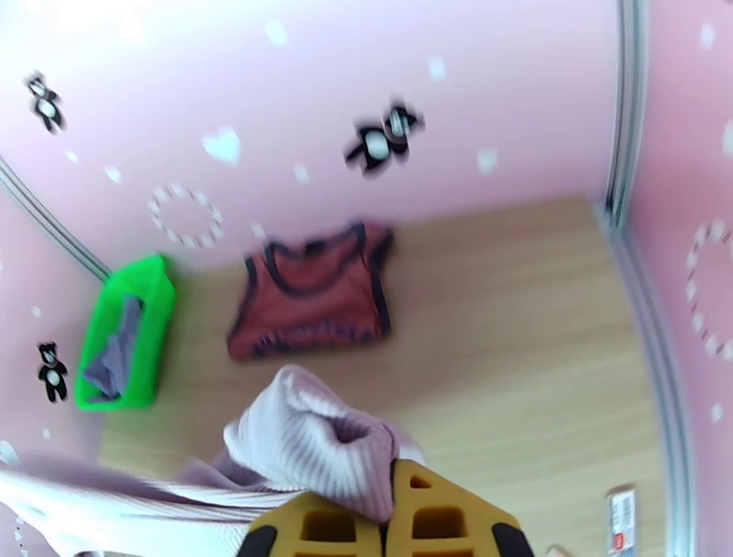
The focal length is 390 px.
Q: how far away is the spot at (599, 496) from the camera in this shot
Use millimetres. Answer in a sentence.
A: The distance between the lens and the spot at (599, 496) is 366 mm.
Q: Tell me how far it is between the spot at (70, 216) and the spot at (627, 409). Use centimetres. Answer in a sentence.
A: The vector from the spot at (70, 216) to the spot at (627, 409) has a length of 114.1 cm.
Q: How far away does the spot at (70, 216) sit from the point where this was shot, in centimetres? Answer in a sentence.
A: Measured from the camera, the spot at (70, 216) is 66.1 cm away.
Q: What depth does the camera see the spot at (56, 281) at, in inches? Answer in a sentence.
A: The z-distance from the camera to the spot at (56, 281) is 26.5 in.
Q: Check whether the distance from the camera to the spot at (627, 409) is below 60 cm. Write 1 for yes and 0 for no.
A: 1
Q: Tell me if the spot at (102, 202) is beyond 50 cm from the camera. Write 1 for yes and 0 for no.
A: 1
